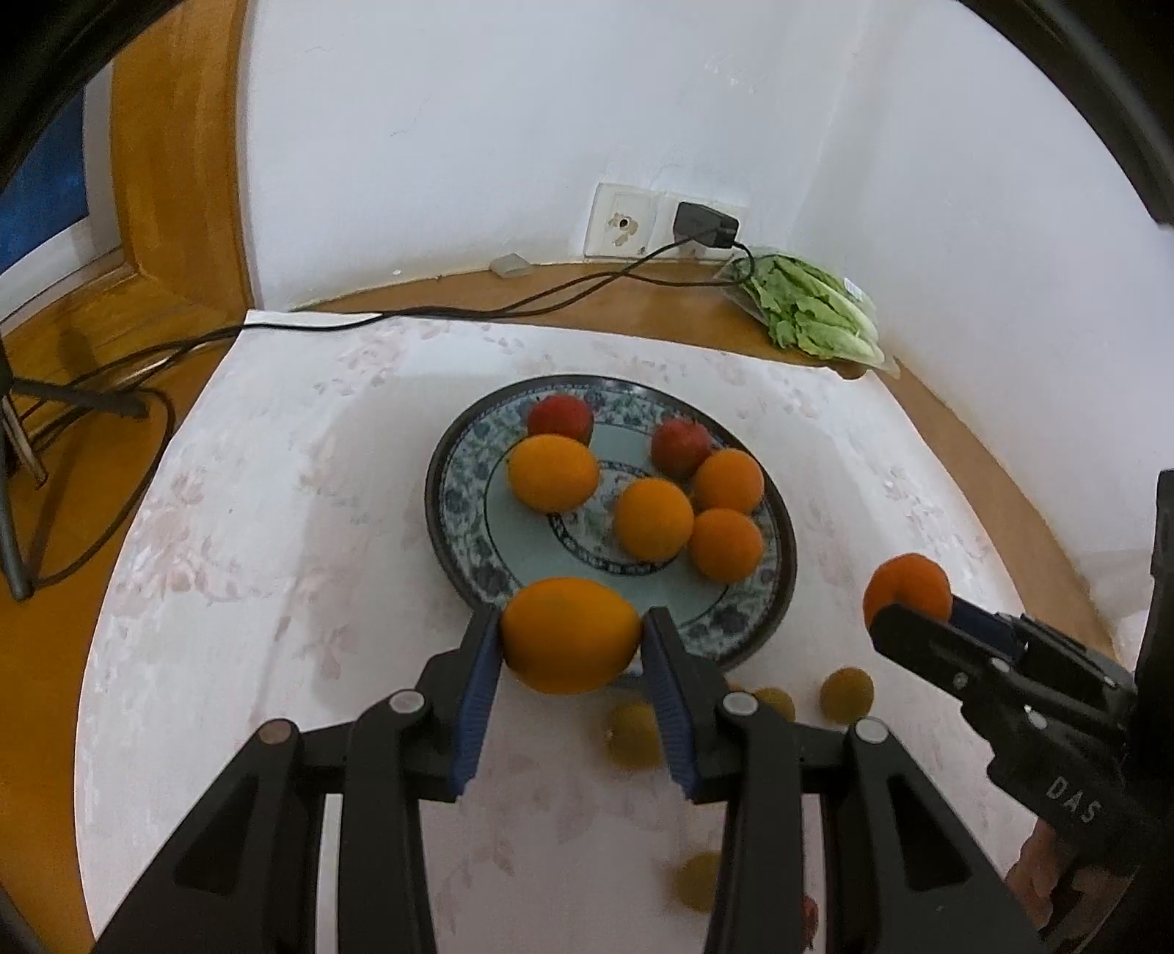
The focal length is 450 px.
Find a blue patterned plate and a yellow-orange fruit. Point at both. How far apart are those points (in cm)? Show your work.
Blue patterned plate: pixel (470, 544), depth ≈ 17.8 cm
Yellow-orange fruit: pixel (569, 635), depth ≈ 10.4 cm
Difference across the image ≈ 4.2 cm
Depth difference = 17.8 - 10.4 = 7.4 cm
Straight-line distance = √(difference across the image² + depth difference²) = √(4.2² + 7.4²) = 8.5 cm
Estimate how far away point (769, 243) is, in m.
0.576
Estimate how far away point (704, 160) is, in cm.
40.3
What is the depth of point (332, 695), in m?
0.135
